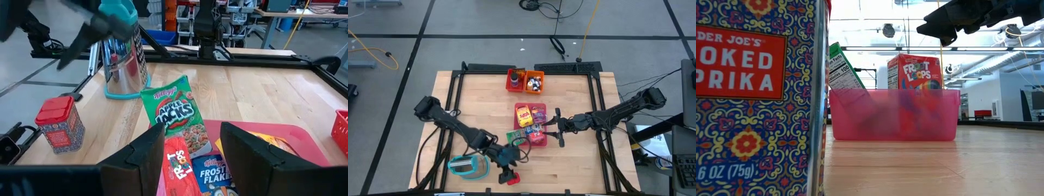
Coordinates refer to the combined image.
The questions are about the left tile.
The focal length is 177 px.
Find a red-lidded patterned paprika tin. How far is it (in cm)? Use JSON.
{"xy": [59, 124], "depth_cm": 27.9}
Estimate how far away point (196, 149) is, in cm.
25.6
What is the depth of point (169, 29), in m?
2.48
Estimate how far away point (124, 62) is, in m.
0.41
